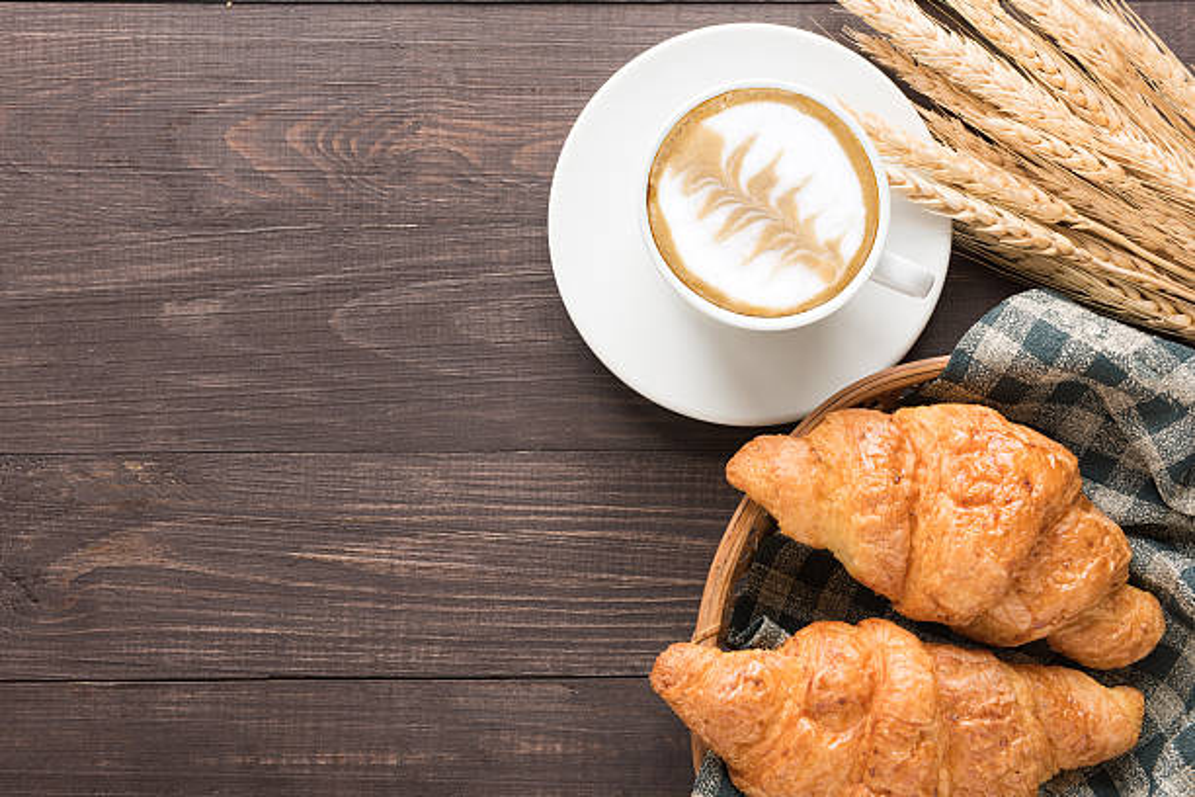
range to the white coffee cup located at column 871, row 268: 57.2 cm
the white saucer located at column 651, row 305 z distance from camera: 61.3 cm
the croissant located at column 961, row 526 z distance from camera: 55.1 cm
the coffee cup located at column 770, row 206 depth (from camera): 58.1 cm
